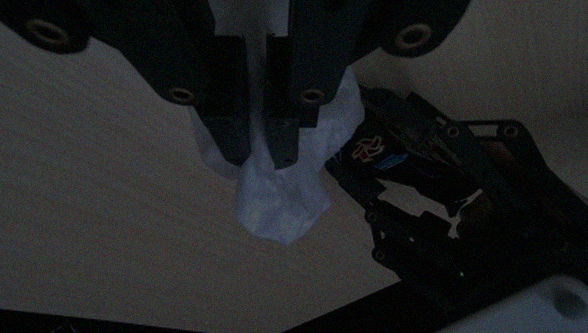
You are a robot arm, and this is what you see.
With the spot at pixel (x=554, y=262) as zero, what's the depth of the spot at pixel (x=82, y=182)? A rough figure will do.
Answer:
9 centimetres
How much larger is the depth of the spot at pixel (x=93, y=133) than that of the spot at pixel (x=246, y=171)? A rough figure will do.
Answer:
8 centimetres
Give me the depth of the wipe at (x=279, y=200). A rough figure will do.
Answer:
11 centimetres
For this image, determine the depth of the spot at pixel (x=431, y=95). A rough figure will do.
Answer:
21 centimetres
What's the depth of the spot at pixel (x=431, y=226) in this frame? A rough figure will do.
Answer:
17 centimetres
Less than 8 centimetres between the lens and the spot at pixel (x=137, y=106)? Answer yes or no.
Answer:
no
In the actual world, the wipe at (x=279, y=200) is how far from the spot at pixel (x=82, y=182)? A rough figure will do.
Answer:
17 centimetres
